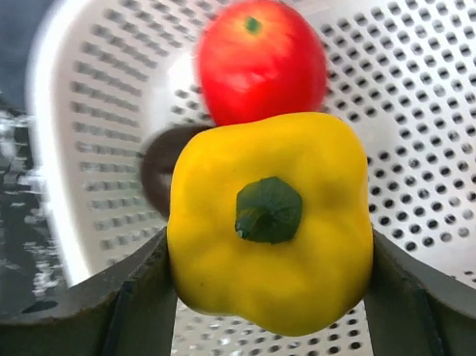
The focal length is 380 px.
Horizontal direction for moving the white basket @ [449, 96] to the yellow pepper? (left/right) left
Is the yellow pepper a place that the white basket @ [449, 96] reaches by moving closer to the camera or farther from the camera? closer
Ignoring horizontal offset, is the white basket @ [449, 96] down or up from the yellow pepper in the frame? up
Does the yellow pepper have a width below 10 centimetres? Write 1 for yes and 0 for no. 1
